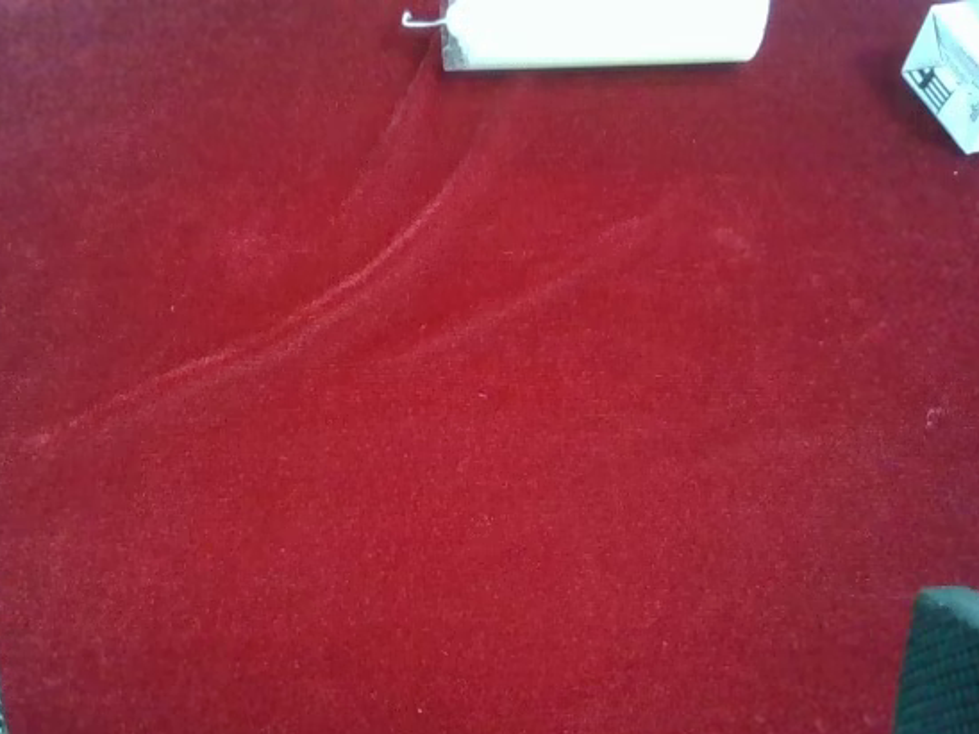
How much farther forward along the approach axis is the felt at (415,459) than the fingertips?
About 28.2 centimetres.
